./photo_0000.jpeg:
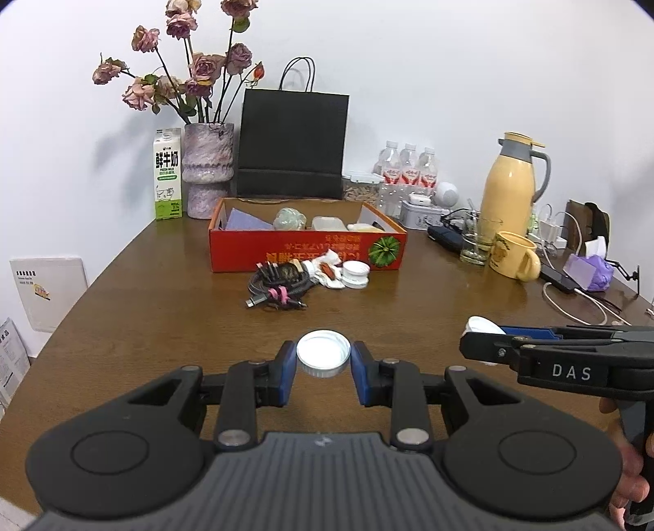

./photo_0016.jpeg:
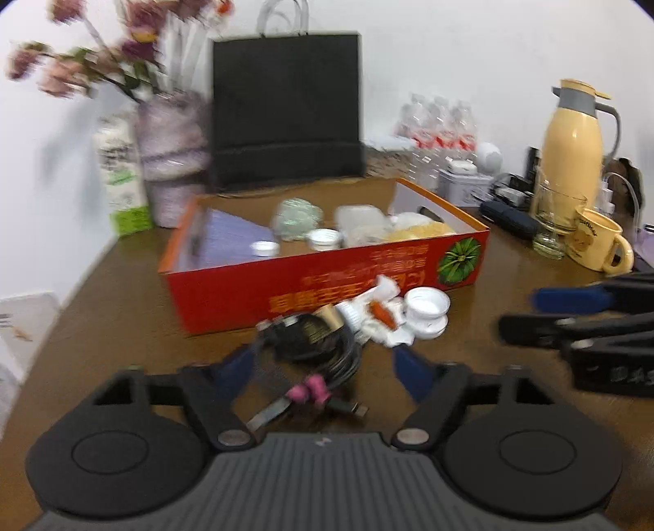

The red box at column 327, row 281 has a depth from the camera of 0.270 metres.
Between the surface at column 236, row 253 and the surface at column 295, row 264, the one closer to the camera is the surface at column 295, row 264.
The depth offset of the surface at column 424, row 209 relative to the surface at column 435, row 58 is -0.101 metres.
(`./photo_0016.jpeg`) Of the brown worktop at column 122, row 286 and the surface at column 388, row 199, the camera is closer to the brown worktop at column 122, row 286.
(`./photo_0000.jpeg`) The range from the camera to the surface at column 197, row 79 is 0.483 metres.
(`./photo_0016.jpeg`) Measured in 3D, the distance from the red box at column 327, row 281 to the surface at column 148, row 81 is 0.437 metres.
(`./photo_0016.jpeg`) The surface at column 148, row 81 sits 0.359 metres from the camera.
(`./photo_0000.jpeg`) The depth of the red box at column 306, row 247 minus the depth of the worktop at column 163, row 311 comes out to 0.117 metres.
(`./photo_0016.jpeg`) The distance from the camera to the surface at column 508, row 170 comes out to 0.693 metres.
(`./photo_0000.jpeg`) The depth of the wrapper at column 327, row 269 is 0.465 metres.
